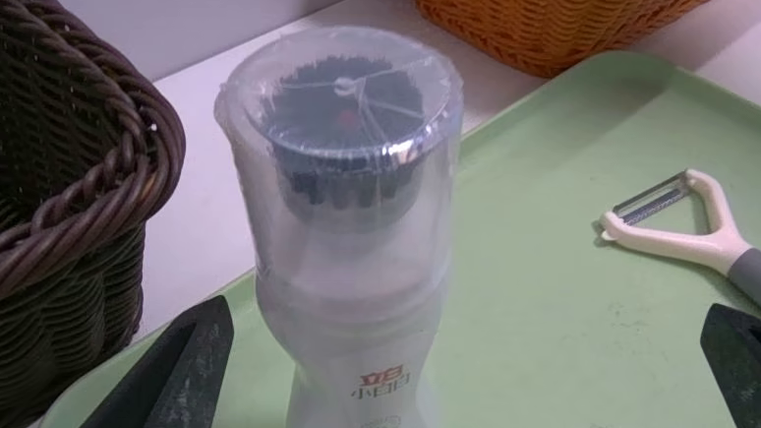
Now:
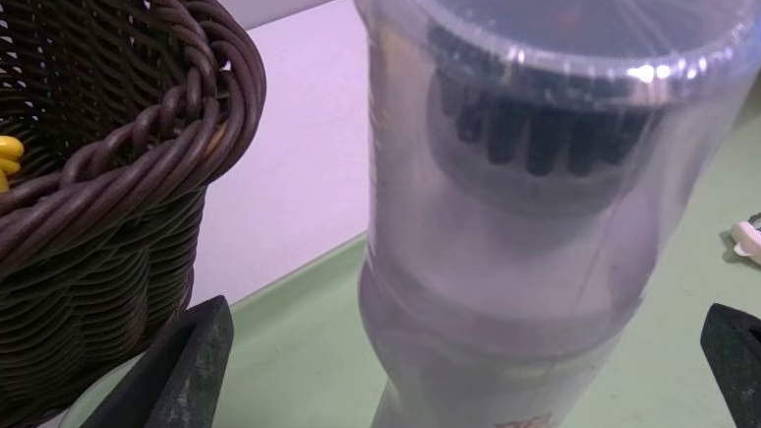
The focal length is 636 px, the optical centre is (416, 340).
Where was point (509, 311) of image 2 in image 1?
[345, 294]
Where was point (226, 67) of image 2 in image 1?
[152, 128]
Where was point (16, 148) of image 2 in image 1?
out of view
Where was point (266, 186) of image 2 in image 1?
[201, 212]
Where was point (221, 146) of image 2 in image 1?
[153, 191]
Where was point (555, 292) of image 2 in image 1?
[370, 280]
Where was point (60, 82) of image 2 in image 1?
[11, 137]
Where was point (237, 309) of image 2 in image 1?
hidden
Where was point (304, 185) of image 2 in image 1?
[234, 209]
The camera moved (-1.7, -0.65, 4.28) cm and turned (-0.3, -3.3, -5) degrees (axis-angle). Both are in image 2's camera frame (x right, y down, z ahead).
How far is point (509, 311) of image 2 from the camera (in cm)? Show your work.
Match in image 1: (345, 294)
Lens distortion: small
Without the rotation = (345, 294) rotated by (0.3, 3.3, 5) degrees = (386, 286)
Disparity in x = 386 - 509 = -123 px
Pixels from centre = 386 - 416 = -30 px
Depth = (focal length × move right - pixels from centre × move ahead) / disparity = (636 × (-1.7) - (-30) × 4.28) / (-123) = (-1081.2 - (-128.4)) / (-123) = -952.8 / (-123) = 7.7 cm
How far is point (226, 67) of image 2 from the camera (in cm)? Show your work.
Match in image 1: (152, 128)
Lens distortion: small
Without the rotation = (152, 128) rotated by (0.3, 3.3, 5) degrees = (213, 109)
Disparity in y = 109 - 67 = 42 px
Pixels from centre = 109 - 340 = -231 px
Depth = (focal length × move down - pixels from centre × move ahead) / disparity = (636 × (-0.65) - (-231) × 4.28) / 42 = (-413.4 - (-988.68)) / 42 = 575.28 / 42 = 13.7 cm
